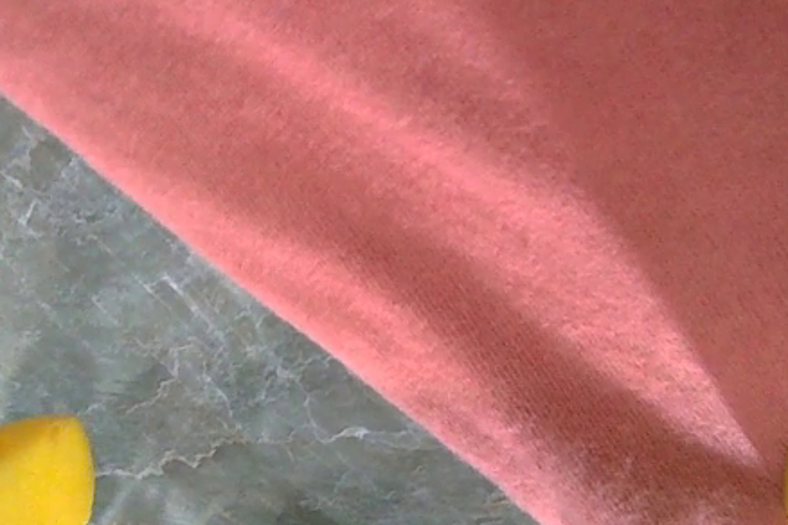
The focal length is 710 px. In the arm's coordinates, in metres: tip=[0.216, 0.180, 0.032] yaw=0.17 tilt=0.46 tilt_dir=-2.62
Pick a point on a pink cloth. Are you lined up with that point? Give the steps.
Pink cloth: pixel (626, 177)
Going straight down, the gripper lands at: (478, 388)
Error right in the picture ≈ 0.015 m
Error up in the picture ≈ 0.038 m
Picture right, in the arm's axes = (cos(yaw), sin(yaw)) = (cos(0.17), sin(0.17)) = (0.986, 0.169)
Picture up, in the arm's axes = (-sin(yaw), cos(yaw)) = (-0.169, 0.986)
Move = error right * picture right + error up * picture up = 0.015 * (0.986, 0.169) + 0.038 * (-0.169, 0.986) = (0.008, 0.040) m
Target = tip + move = (0.216, 0.180) + (0.008, 0.040) = (0.224, 0.220) m
Distance to move = sqrt(0.008^2 + 0.040^2) = 0.041 m
Lined up (within 0.02 m)? 0.041 >= 0.02, so no
